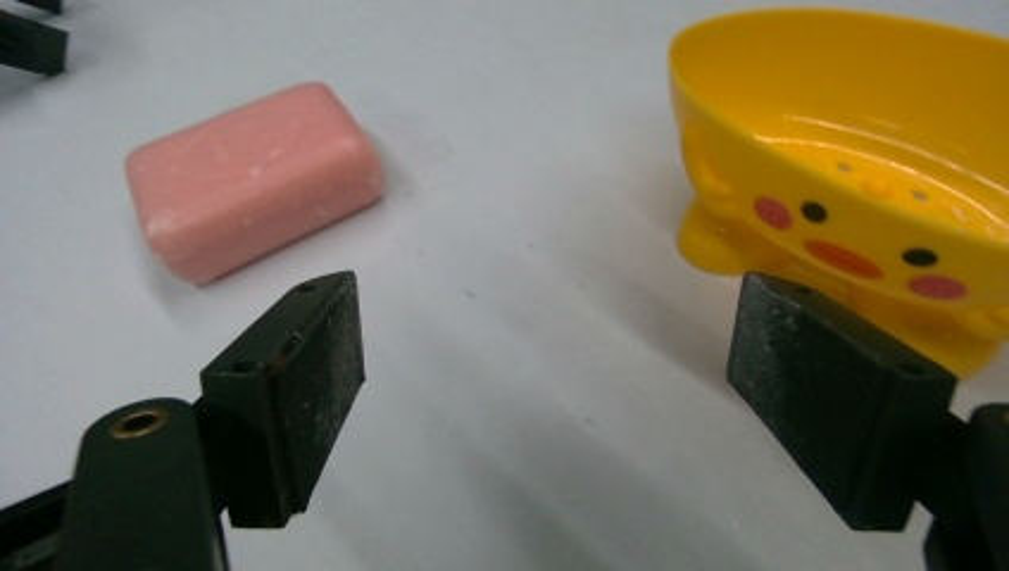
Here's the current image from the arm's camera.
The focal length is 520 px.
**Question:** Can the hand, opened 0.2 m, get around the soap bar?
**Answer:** yes

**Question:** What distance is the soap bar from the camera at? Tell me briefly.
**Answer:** Close to 0.164 m.

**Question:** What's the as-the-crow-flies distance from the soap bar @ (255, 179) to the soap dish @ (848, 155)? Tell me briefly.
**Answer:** Estimated: 0.183 m.

